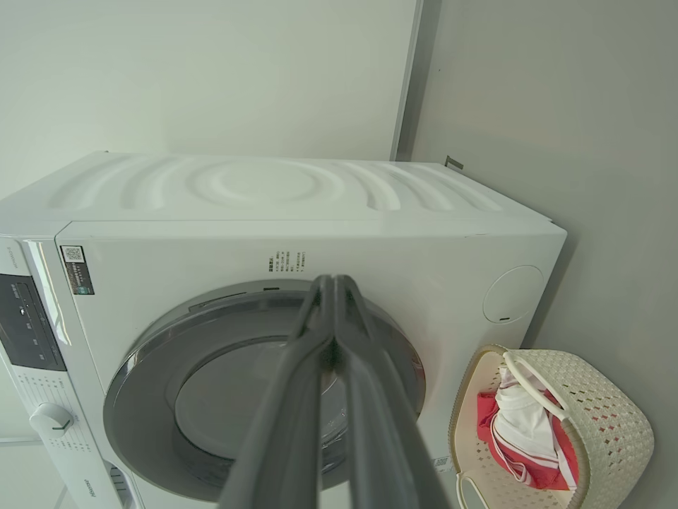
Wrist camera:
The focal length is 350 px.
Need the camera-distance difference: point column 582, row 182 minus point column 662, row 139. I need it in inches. about 4.9 inches
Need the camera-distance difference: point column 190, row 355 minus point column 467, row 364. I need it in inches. about -5.0 inches
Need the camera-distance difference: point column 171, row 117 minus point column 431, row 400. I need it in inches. about 12.4 inches
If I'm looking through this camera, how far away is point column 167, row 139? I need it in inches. about 37.0 inches
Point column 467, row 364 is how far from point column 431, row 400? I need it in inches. about 3.6 inches
